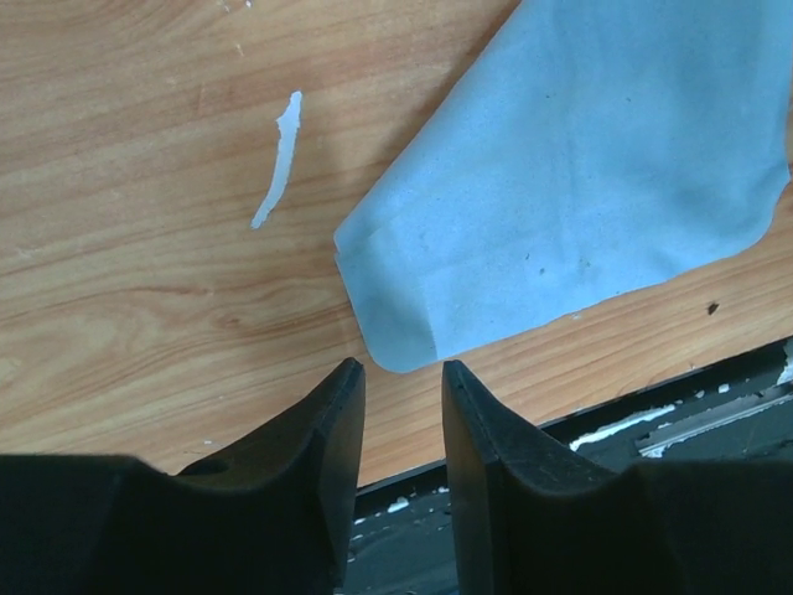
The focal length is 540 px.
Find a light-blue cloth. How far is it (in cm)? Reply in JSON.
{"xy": [587, 176], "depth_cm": 14.5}
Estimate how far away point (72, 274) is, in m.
0.128
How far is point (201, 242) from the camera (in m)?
0.131
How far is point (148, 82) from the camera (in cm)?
11.3
